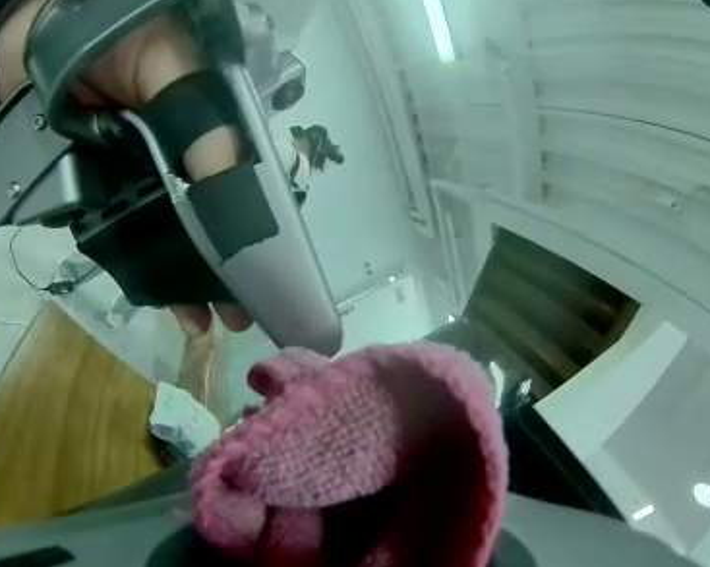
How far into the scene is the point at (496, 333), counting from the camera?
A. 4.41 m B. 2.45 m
B
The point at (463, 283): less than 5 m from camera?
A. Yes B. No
A
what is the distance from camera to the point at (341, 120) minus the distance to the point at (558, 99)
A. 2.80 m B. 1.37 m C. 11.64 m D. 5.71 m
B
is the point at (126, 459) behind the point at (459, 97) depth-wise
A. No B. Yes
A
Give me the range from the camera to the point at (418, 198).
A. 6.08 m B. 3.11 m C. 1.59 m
B
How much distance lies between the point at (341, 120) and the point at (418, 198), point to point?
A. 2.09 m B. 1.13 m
B
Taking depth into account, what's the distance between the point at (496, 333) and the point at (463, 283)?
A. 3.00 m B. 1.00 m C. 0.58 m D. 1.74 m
B
